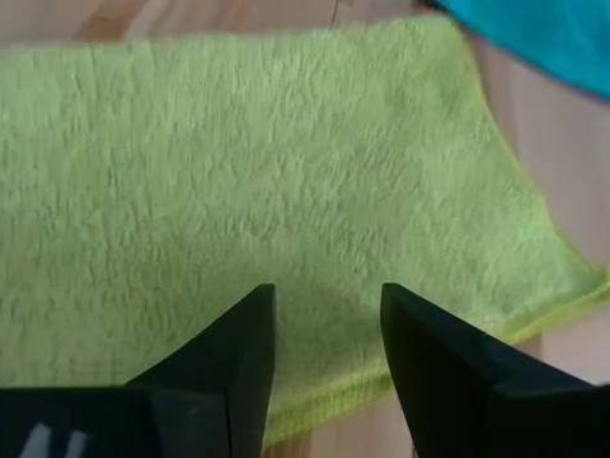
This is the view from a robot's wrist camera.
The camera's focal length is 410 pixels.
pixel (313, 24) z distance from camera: 8 inches
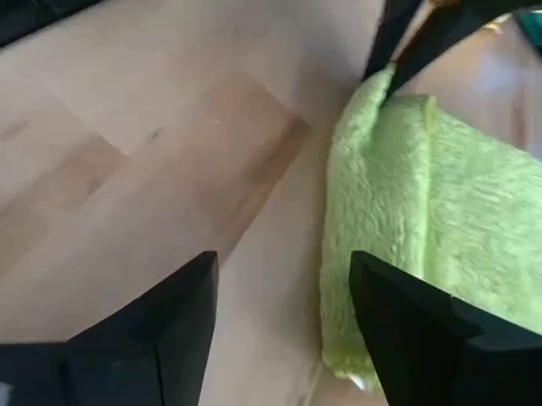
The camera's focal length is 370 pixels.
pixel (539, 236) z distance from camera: 8 inches
